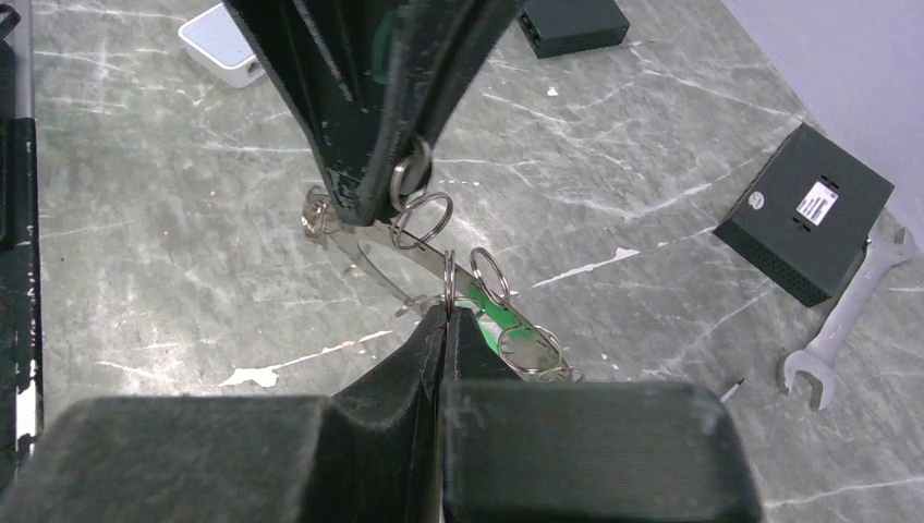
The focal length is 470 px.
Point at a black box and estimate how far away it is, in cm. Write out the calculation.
Location: (797, 223)
Opposite edges: (757, 176), (859, 253)
Span in the image = sqrt((859 - 757)**2 + (253 - 176)**2) = 128 px
True span ~ 10.4 cm
Distance from the camera = focal length * true span / span in the image = 470 * 10.4 / 128 = 38.2 cm
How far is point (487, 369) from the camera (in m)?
0.09
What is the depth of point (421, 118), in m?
0.12
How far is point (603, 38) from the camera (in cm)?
48.4
